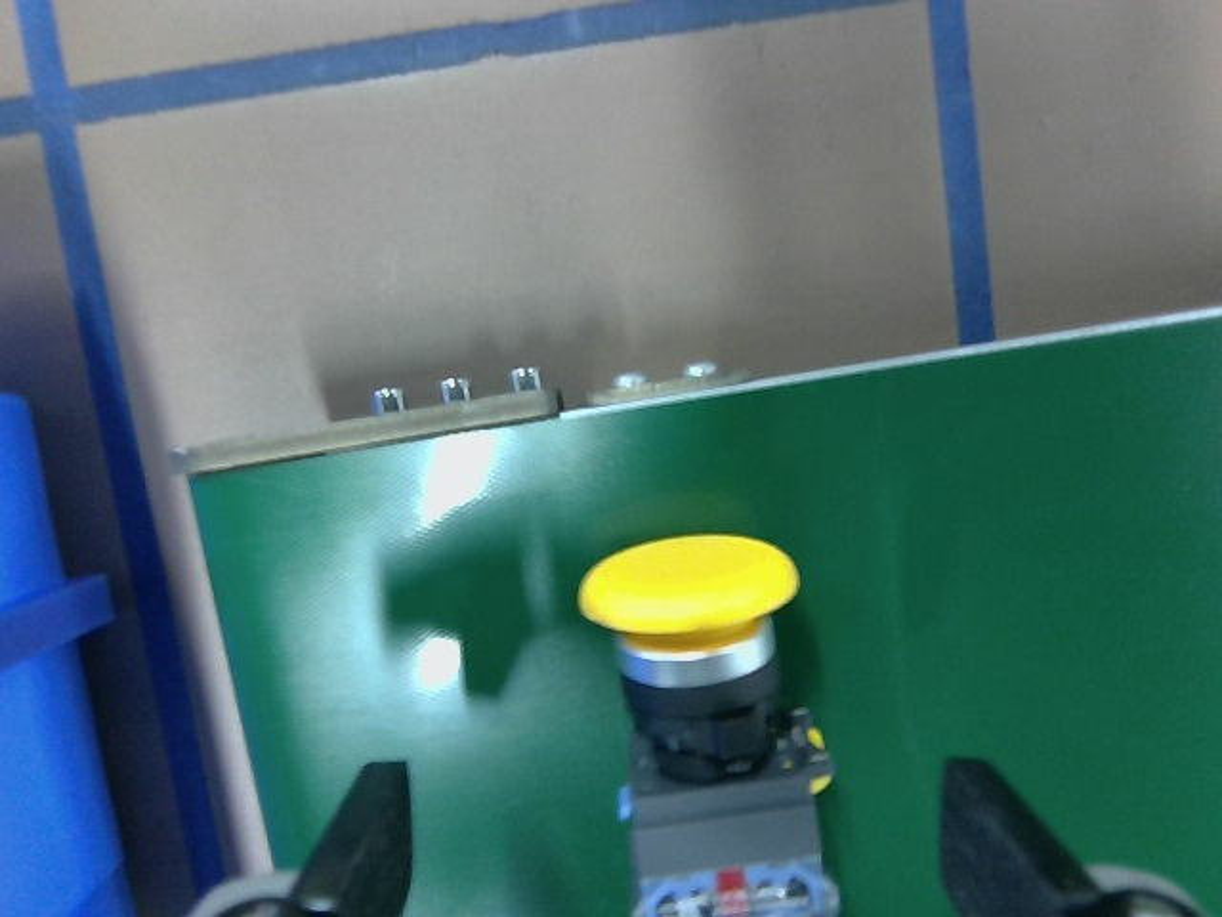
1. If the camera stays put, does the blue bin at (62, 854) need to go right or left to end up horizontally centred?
Right
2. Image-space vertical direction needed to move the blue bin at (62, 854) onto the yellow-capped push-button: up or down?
Up
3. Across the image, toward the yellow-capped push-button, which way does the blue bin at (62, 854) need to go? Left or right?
Right
